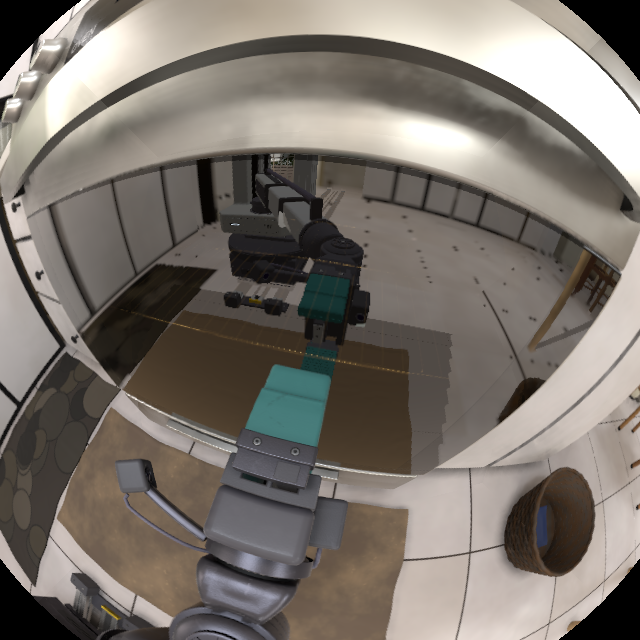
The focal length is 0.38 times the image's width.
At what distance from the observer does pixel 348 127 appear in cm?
8.5

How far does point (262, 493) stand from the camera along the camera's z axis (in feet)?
0.324

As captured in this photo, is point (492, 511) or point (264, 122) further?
point (492, 511)

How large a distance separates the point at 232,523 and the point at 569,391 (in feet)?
1.725

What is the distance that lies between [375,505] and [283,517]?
0.580 meters

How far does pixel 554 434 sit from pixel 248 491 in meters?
0.724

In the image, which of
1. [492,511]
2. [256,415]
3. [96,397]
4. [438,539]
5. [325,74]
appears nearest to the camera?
[325,74]

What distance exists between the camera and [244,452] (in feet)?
0.343

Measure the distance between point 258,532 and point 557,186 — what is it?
23.6 centimetres

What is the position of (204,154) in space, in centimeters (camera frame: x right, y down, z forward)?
(-6.4, -9.2, 10.1)

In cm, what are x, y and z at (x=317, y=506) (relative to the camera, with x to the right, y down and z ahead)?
(-0.2, 11.6, 11.9)

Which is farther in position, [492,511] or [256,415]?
[492,511]

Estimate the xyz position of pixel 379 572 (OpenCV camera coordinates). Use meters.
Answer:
(0.145, 0.614, 0.338)

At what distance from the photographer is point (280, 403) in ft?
0.421

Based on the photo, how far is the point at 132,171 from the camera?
0.109 meters

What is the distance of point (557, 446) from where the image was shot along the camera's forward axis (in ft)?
1.333

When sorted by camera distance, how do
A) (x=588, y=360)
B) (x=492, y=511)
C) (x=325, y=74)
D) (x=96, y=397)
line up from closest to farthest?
(x=325, y=74) < (x=588, y=360) < (x=492, y=511) < (x=96, y=397)

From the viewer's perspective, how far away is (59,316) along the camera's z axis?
531mm

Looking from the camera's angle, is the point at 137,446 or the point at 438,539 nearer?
the point at 438,539

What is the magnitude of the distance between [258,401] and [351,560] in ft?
1.956

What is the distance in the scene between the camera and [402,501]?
49.2 cm

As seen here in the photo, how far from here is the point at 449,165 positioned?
0.085 m

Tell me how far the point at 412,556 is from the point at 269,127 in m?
0.793
